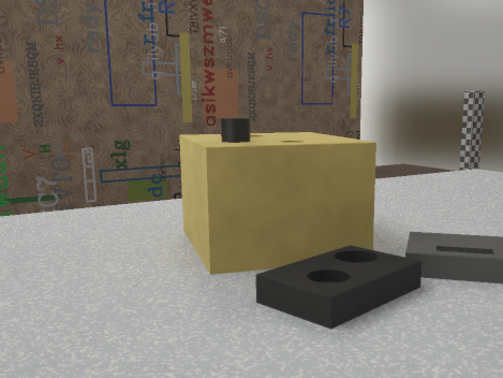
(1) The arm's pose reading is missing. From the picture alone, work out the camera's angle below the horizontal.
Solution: 9°.
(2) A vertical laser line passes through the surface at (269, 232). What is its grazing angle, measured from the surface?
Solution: 0°.
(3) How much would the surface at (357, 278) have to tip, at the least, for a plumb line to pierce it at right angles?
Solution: 0°.
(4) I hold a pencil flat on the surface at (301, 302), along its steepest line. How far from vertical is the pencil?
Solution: 0°.
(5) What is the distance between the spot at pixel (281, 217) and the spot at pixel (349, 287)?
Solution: 0.09 m.
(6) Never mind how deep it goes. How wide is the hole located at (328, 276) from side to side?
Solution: 0.02 m.
